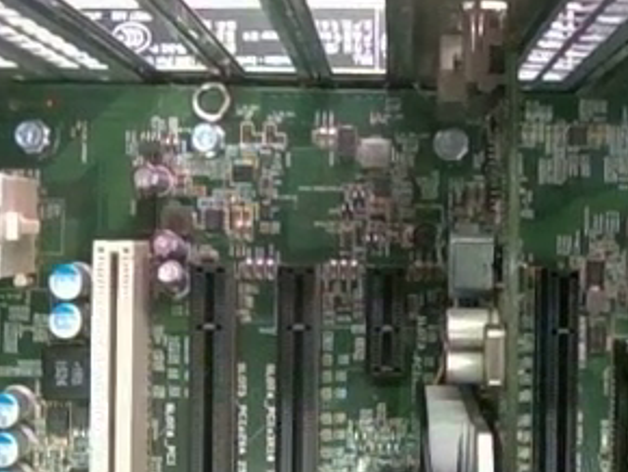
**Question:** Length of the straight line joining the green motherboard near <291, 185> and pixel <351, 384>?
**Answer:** around 5.0 cm

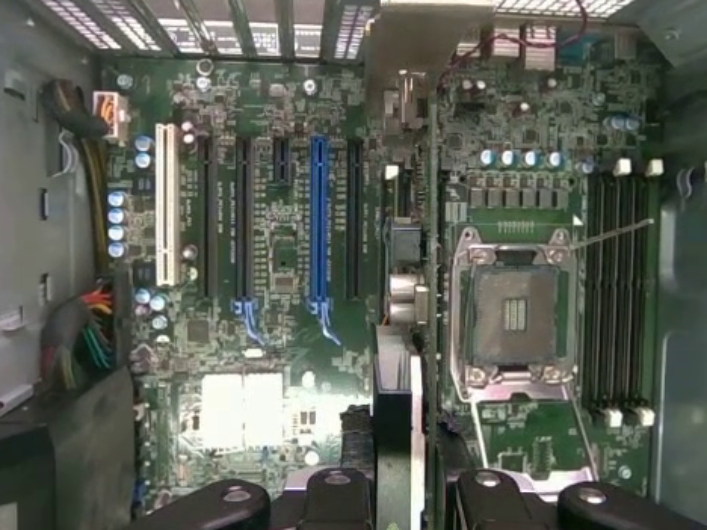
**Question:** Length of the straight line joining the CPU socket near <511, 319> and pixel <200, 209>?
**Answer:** around 19.0 cm

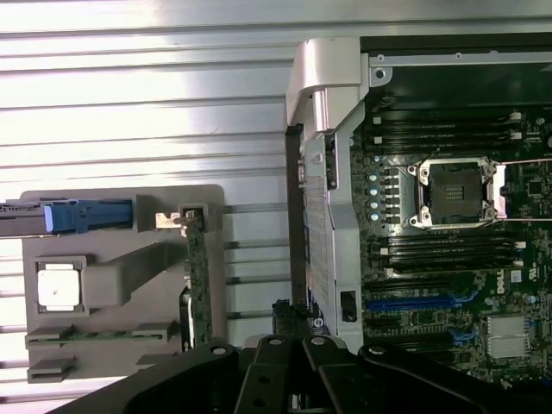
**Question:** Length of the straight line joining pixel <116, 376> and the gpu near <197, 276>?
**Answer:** around 17.3 cm

